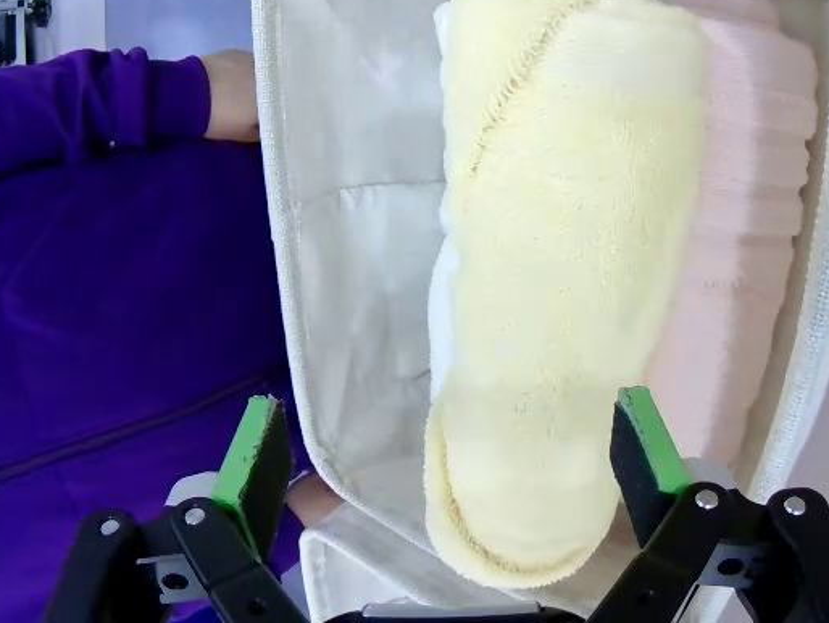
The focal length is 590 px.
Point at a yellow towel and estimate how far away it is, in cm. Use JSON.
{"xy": [574, 89], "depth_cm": 14.4}
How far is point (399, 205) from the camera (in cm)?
30.4
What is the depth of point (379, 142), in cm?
28.4
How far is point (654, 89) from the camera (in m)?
0.142
